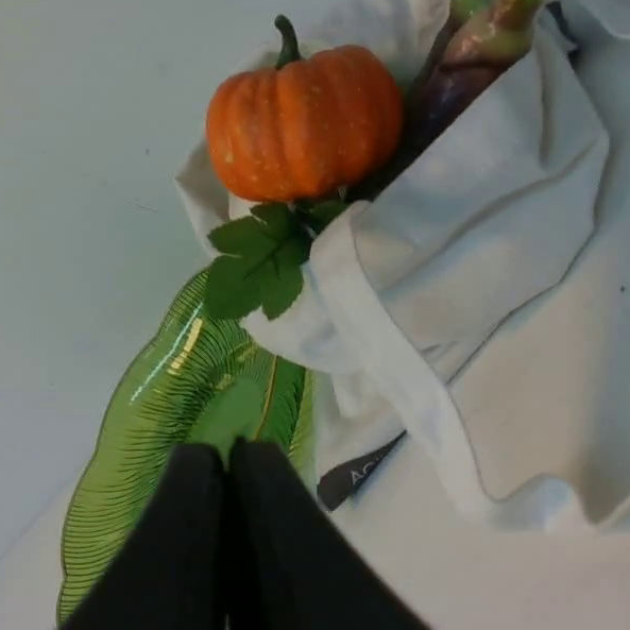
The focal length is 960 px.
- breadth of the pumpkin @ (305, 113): 9.3 cm
